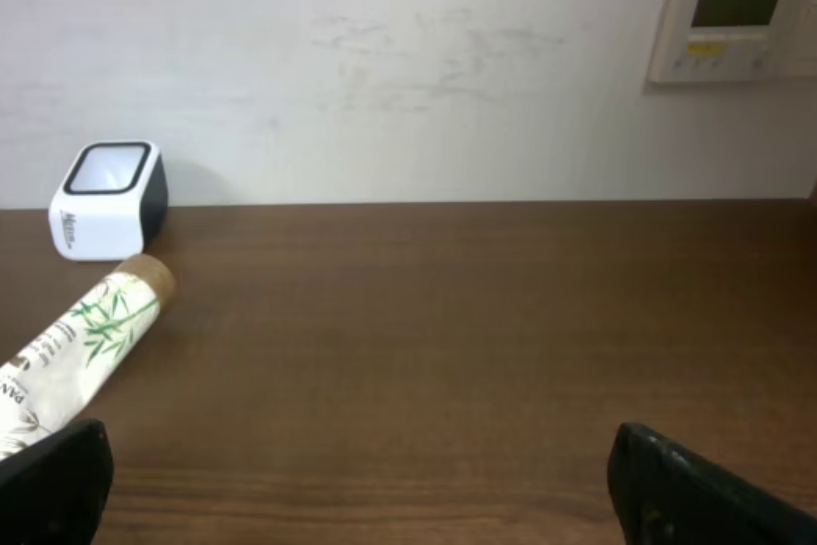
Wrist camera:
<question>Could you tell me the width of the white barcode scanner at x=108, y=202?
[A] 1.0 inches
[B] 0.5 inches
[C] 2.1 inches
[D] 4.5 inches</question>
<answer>D</answer>
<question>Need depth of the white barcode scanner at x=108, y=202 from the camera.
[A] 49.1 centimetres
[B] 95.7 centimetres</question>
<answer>A</answer>
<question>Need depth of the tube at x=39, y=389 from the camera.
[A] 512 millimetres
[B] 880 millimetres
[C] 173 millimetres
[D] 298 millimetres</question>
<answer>D</answer>
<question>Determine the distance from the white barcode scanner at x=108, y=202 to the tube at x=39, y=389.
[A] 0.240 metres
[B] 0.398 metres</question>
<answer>A</answer>
